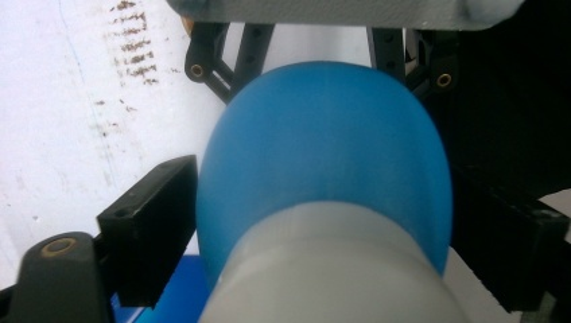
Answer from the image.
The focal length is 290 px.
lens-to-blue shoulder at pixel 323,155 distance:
68 millimeters.
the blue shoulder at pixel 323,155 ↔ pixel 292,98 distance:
17 millimeters.
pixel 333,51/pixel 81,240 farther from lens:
Pixel 333,51.
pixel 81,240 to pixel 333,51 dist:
234 millimeters.
